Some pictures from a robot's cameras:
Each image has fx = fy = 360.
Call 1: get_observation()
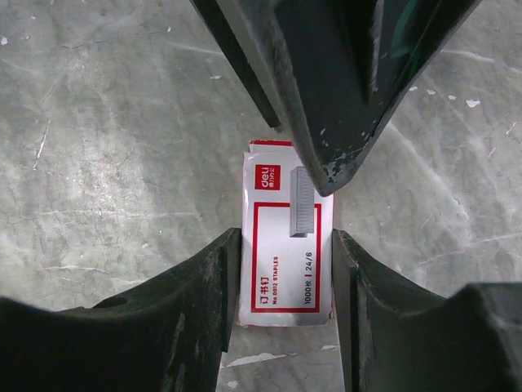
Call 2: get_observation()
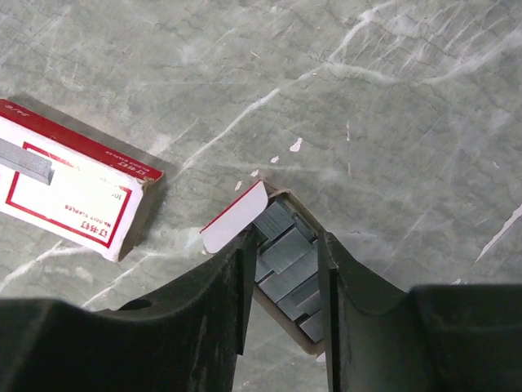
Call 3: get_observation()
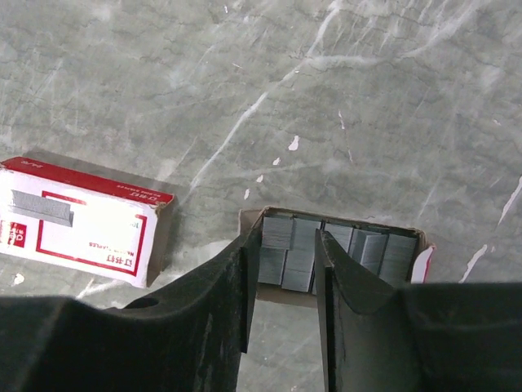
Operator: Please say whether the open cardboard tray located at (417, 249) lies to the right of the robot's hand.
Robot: Yes.
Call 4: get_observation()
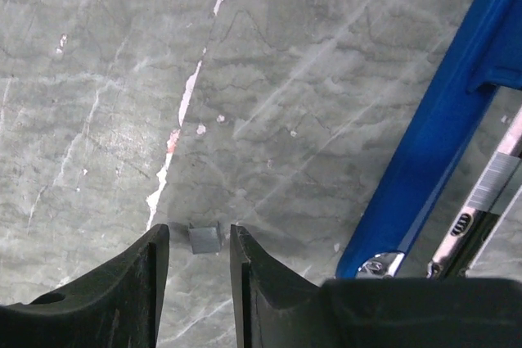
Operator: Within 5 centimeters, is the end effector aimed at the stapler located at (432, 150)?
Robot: No.
